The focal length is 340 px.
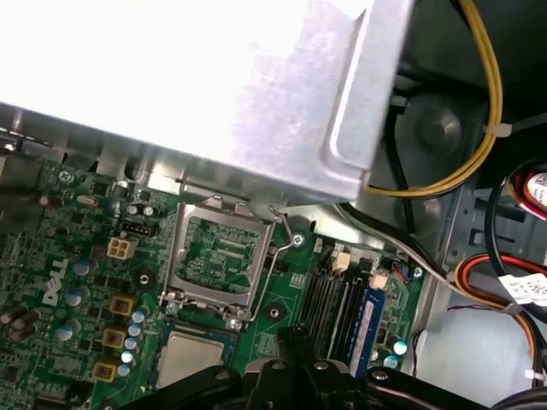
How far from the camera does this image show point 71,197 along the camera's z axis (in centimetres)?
18.5

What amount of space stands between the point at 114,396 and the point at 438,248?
0.684ft

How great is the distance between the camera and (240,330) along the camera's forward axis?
19.1cm

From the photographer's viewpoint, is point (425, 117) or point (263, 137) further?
point (425, 117)

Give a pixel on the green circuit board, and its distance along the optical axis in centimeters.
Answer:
[50,256], 18.5 centimeters

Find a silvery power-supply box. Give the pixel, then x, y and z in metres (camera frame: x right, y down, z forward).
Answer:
(214, 84), at (-0.009, -0.018, 0.050)

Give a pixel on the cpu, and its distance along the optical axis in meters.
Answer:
(192, 359), 0.183 meters

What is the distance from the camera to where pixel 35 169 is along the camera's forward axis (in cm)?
18.1

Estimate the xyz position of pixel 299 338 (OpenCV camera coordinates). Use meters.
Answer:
(0.010, 0.052, 0.135)

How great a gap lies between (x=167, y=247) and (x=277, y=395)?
12.3 cm

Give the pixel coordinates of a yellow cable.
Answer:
[495, 101]

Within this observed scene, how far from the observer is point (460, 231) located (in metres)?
0.20

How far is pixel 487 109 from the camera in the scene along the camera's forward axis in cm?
20.5

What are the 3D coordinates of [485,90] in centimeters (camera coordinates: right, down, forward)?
(12.5, -7.0, 19.8)

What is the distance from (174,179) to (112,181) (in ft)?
0.11

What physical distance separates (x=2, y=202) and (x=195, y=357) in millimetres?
121

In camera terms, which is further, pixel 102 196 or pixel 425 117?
pixel 425 117

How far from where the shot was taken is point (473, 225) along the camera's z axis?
205 millimetres

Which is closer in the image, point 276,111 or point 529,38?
point 276,111

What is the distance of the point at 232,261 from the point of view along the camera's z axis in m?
0.19

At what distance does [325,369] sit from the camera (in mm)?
103
